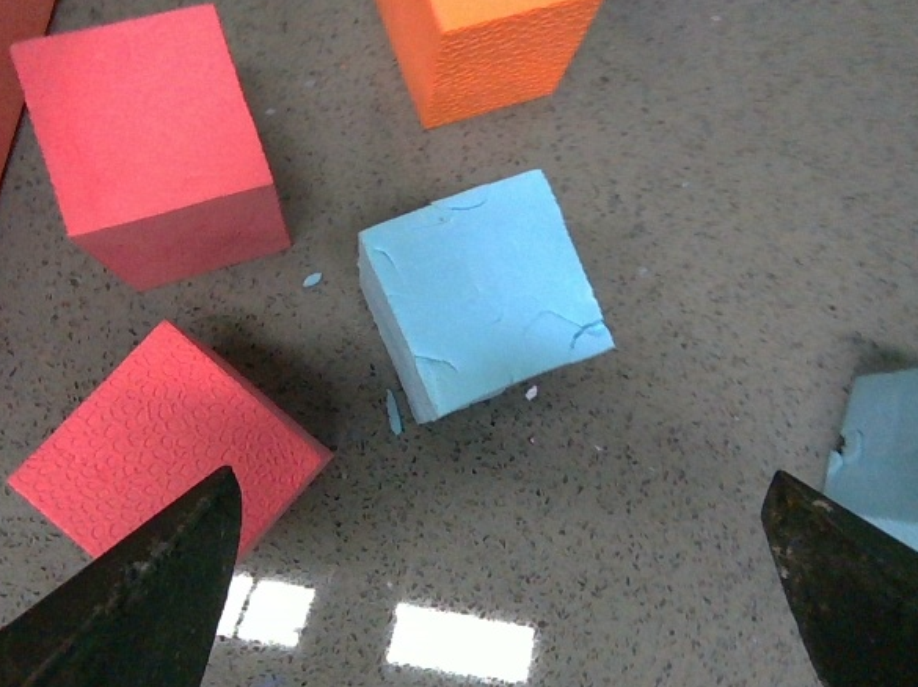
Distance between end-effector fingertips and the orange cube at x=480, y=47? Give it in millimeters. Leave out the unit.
169

